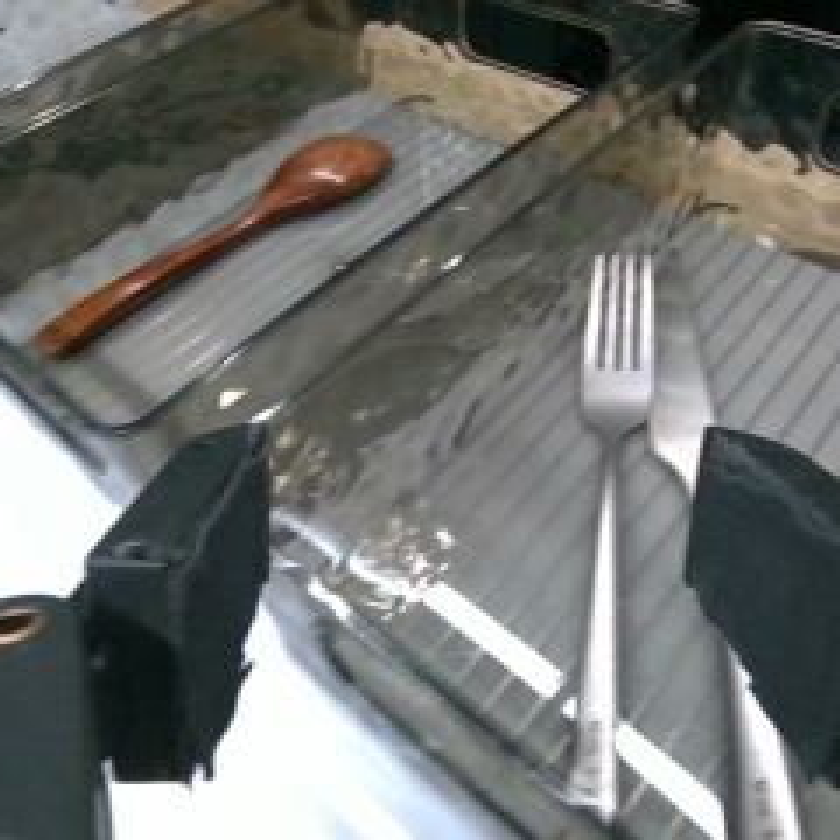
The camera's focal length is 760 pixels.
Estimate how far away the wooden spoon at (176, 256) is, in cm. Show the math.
Actual size ≈ 16.9 cm
Endpoints: (44, 330), (380, 143)
Apparent size = √((380 − 44)² + (330 − 143)²) = 385 px
Distance = focal length × actual size ÷ apparent size = 760 × 16.9 ÷ 385 = 33.4 cm
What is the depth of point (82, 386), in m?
0.286
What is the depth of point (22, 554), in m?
0.242
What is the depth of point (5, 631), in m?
0.064
